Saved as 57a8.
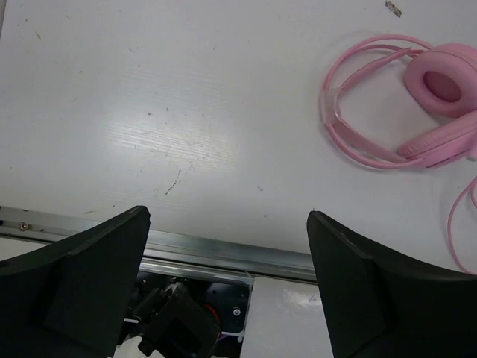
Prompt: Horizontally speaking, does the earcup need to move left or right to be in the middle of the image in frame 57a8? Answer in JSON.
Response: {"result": "left"}

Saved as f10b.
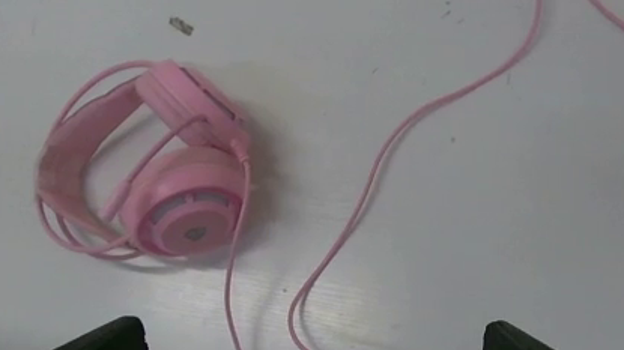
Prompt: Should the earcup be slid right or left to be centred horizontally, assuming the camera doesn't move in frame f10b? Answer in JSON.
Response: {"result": "right"}

